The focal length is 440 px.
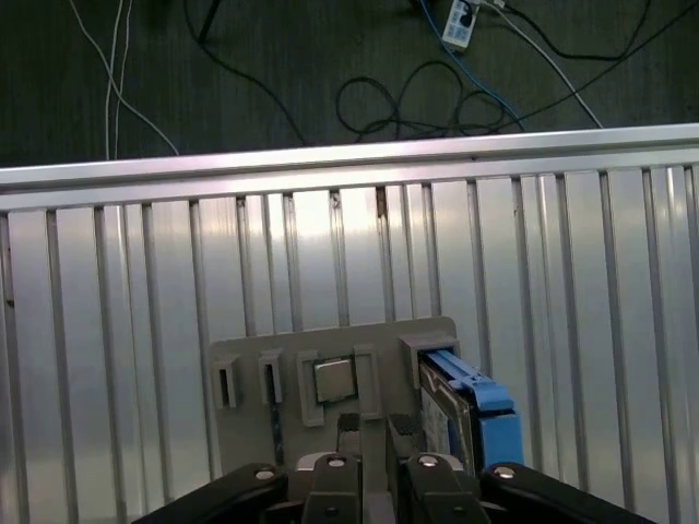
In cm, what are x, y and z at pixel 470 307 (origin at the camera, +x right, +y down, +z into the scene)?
(10.7, 3.5, 37.6)

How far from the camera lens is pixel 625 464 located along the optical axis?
381 millimetres

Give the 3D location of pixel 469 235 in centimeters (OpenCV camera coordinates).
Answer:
(10.6, -2.8, 37.7)

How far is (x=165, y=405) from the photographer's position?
36.6 cm

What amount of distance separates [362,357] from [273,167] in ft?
0.58

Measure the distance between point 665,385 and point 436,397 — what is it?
9.86 inches

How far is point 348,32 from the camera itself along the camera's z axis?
1.22 meters

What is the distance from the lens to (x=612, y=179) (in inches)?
15.10

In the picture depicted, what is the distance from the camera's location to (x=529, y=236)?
0.38 m

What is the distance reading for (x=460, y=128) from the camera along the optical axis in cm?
123.1

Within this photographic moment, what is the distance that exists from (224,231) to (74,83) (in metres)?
1.15

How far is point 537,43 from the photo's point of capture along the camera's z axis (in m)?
1.25

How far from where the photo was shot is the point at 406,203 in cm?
37.6

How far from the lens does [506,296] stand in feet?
1.24

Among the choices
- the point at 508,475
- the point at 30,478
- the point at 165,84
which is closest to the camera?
the point at 508,475

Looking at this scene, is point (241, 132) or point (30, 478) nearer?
point (30, 478)

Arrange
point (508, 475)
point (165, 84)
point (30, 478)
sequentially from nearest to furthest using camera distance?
1. point (508, 475)
2. point (30, 478)
3. point (165, 84)

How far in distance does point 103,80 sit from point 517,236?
1.26 meters

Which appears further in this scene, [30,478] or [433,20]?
[433,20]

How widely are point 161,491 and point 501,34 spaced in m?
1.37

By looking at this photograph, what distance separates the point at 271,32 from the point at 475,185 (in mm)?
1064

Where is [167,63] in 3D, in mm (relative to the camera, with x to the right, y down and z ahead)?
(-500, -567, 1198)

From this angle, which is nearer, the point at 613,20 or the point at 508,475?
the point at 508,475
